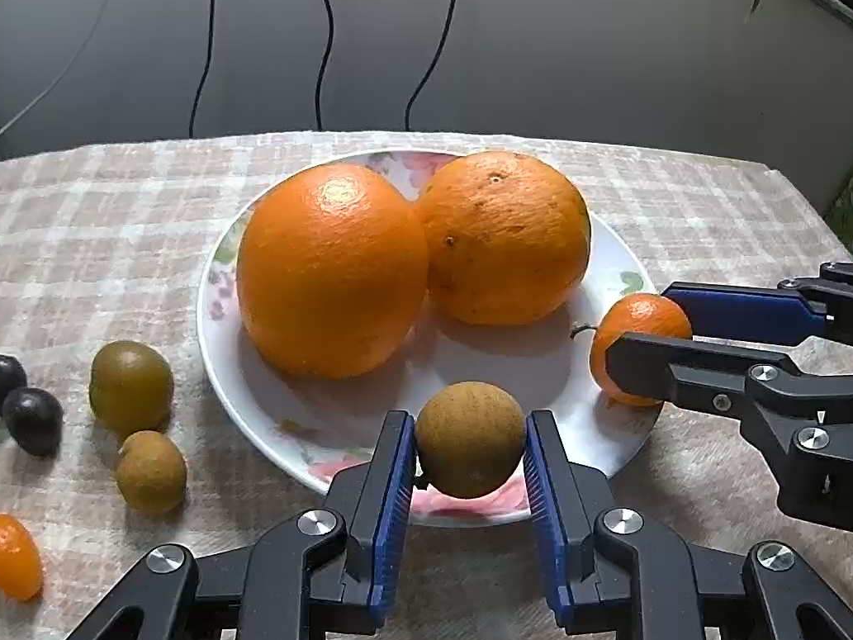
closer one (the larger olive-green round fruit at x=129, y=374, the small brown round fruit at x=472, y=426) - The small brown round fruit.
